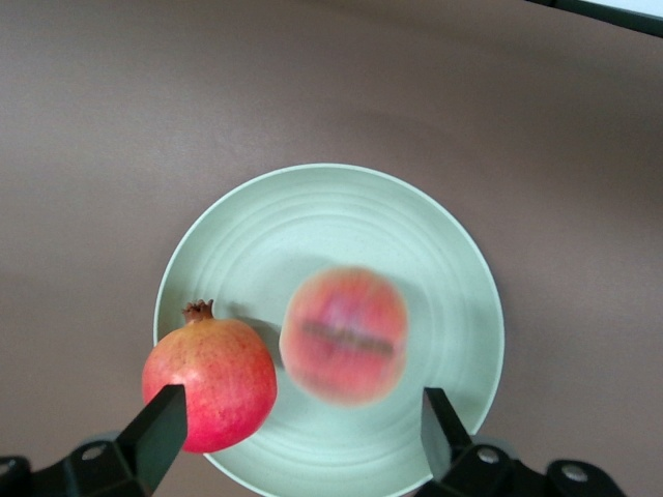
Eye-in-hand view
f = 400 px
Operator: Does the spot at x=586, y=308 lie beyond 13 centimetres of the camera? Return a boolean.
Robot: true
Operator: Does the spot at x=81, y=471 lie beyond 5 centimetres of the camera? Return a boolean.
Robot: true
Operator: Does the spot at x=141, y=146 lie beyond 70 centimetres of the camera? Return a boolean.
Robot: false
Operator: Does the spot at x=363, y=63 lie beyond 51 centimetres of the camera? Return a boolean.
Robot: false
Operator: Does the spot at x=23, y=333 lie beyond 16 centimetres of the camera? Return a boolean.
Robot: true
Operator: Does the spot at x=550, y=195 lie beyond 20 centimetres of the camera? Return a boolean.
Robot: true
